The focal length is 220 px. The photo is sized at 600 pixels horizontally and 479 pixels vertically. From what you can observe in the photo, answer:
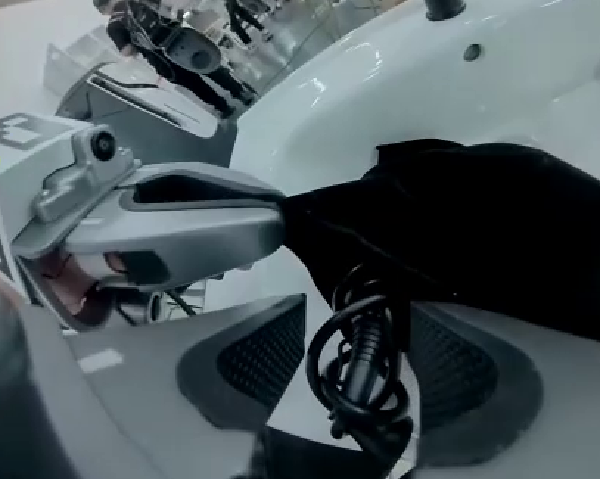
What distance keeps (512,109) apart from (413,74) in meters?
0.137

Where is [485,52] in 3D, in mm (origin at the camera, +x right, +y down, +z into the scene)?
(175, -181, 119)

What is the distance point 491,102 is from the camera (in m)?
0.159

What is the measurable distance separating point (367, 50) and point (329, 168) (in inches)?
6.34

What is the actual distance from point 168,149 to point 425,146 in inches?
53.28

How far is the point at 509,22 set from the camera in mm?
85

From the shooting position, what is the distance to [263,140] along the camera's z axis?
0.297 m

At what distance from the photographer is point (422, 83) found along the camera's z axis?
16.9 centimetres

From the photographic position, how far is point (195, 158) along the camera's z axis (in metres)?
1.275

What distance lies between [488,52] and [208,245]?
287 mm

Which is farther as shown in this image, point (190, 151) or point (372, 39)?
point (190, 151)

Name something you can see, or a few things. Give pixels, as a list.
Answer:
- coiled cord (360,388)

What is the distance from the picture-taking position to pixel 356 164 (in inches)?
11.23

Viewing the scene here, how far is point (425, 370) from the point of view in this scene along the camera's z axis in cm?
8.2

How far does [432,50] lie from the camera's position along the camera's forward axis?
14.2 cm

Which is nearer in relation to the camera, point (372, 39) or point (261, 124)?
point (372, 39)

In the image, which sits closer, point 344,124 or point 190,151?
point 344,124

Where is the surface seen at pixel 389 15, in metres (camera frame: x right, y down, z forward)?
(0.095, -0.275, 0.173)
